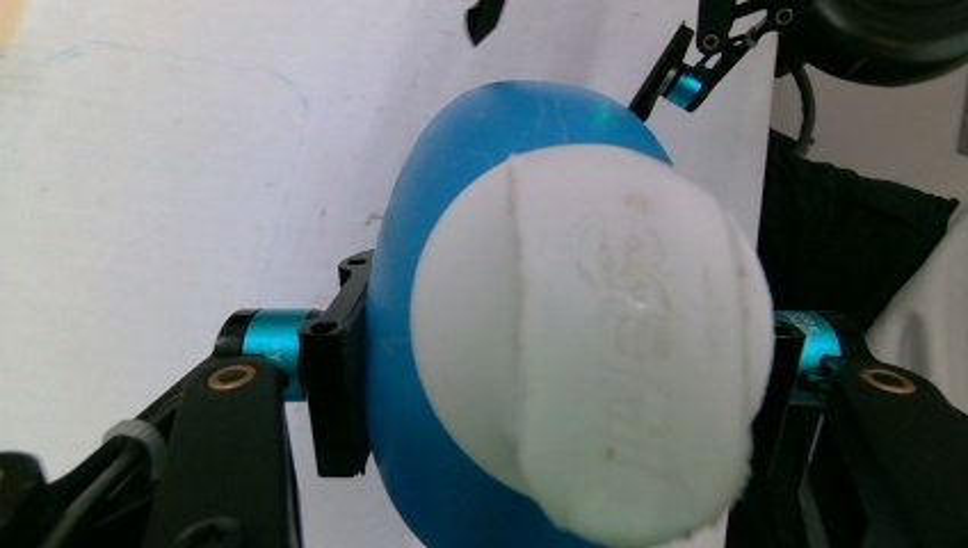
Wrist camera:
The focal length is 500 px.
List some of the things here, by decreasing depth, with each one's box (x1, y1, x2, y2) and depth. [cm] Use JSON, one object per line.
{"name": "black cloth", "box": [758, 132, 959, 331], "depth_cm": 39.0}
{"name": "white soap bar", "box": [411, 146, 774, 546], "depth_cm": 6.7}

